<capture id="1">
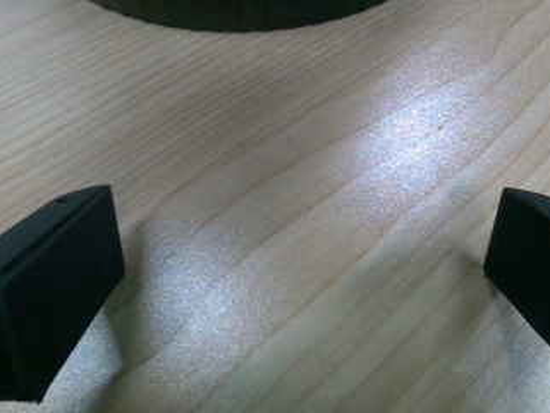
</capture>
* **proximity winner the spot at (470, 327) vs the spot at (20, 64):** The spot at (470, 327)
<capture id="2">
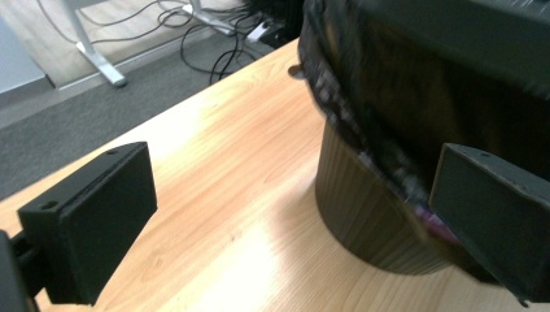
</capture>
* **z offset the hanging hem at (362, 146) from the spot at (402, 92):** 0.036 metres
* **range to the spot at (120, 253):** 0.074 metres
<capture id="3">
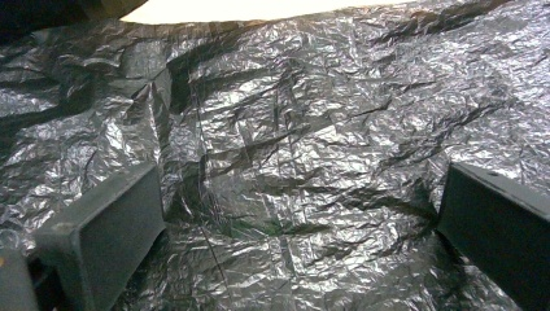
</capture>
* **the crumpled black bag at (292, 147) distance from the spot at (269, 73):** 0.039 metres
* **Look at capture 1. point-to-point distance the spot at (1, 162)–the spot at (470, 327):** 0.135 metres
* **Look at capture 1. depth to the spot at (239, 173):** 0.107 metres
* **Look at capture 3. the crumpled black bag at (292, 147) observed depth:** 0.109 metres
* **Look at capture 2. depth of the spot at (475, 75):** 0.118 metres
